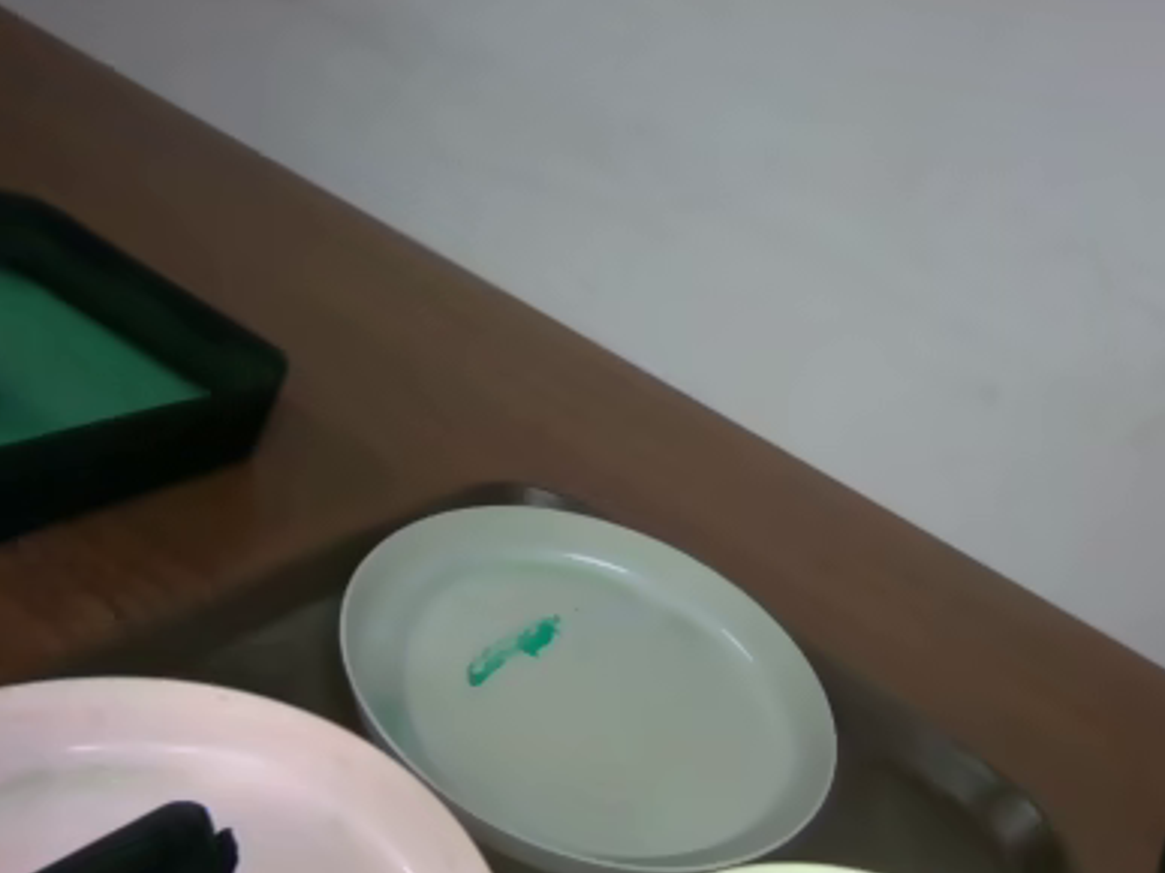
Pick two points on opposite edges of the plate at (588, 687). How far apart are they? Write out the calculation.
Actual size ≈ 18.5 cm
Opposite edges: (410, 528), (764, 850)
Apparent size = √((764 - 410)² + (850 - 528)²) = 479 px
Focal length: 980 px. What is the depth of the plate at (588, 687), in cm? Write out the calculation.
Distance from the camera = focal length · actual size / apparent size = 980 · 18.5 / 479 = 37.8 cm
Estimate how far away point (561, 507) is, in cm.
49.0
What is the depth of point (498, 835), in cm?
29.9
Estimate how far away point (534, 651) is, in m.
0.386
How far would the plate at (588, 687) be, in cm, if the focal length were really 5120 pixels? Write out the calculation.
Distance from the camera = focal length · actual size / apparent size = 5120 · 18.5 / 479 = 197.7 cm
